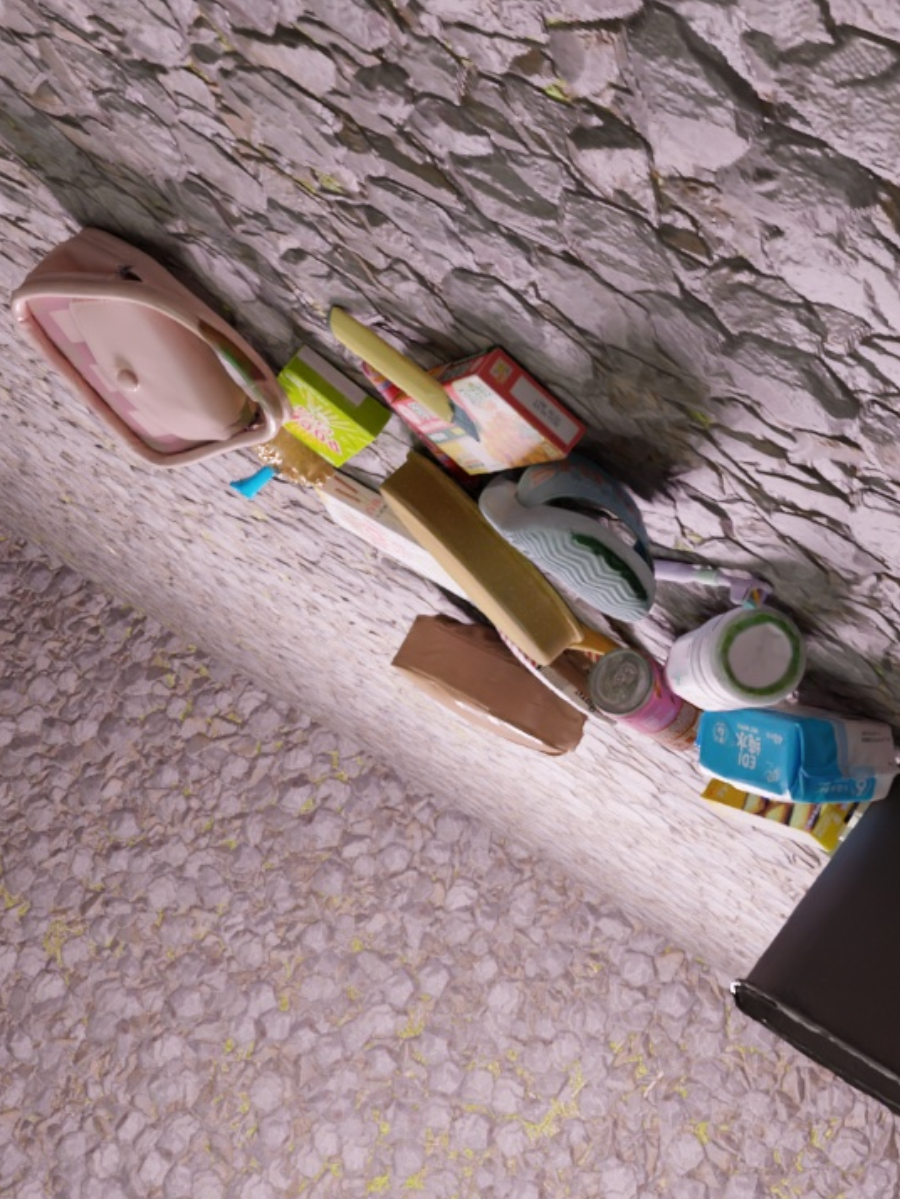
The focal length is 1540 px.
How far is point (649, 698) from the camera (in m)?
1.22
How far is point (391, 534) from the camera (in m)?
1.39
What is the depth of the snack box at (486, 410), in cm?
99.3
